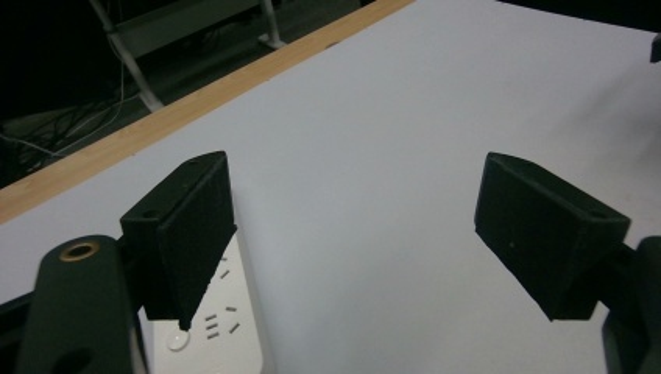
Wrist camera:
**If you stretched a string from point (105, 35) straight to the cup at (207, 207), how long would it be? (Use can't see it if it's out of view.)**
can't see it

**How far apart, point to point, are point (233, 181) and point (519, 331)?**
28.6 cm

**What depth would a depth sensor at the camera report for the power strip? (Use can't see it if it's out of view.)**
22.4 cm

